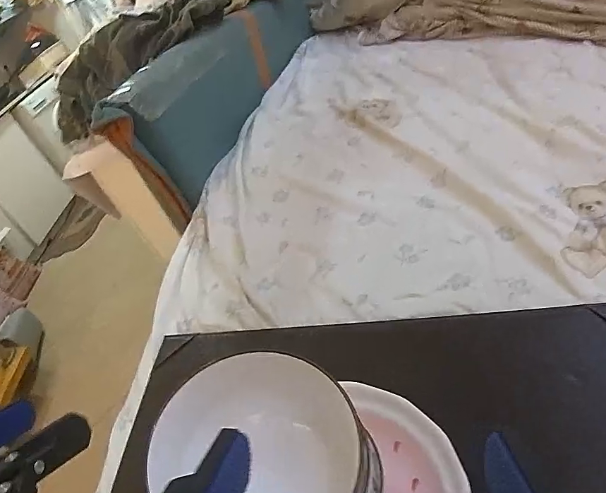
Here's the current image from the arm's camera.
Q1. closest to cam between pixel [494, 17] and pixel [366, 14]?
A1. It looks like pixel [494, 17] is nearer.

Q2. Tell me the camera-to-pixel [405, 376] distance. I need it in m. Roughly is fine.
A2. Pixel [405, 376] sits about 0.33m away.

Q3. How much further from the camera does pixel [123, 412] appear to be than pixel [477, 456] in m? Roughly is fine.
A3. Something like 0.17m.

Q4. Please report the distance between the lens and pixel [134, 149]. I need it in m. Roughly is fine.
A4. It's 0.57m away.

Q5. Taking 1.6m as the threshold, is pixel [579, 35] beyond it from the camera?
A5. no

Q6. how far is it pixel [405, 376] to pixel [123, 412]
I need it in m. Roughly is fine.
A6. Somewhere around 0.32m.

